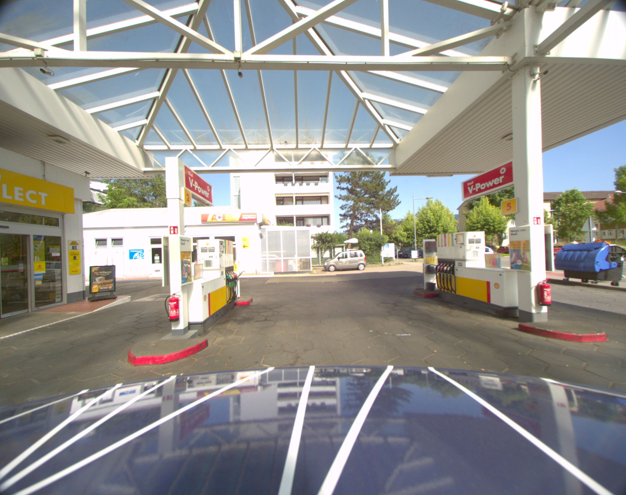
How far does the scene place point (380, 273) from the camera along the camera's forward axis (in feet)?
54.1

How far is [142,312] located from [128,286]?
8.81 meters

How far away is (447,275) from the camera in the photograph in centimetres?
645

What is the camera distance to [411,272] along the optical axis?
15.8 meters

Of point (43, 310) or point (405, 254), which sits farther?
point (405, 254)

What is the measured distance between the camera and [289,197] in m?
30.1

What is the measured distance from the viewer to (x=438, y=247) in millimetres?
7063

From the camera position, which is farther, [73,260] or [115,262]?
[115,262]

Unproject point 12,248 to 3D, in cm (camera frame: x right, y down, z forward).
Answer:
(-959, 3, 738)

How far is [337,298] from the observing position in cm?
843

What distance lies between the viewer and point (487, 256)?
5850 mm

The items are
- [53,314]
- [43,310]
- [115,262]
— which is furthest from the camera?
[115,262]

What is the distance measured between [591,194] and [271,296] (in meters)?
95.7

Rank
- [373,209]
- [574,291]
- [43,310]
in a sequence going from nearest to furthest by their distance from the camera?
[43,310]
[574,291]
[373,209]

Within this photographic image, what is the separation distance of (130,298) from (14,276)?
12.4 feet

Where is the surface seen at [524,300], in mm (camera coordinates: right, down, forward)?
(4101, 1033, 4466)

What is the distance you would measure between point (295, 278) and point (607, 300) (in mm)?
12533

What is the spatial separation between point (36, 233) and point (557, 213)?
72622mm

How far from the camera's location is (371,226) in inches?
1270

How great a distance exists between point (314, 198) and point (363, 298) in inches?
946

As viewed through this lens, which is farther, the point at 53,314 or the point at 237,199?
the point at 237,199

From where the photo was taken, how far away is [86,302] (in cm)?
815

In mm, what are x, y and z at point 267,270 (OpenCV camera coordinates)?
(-3234, 1661, 16576)
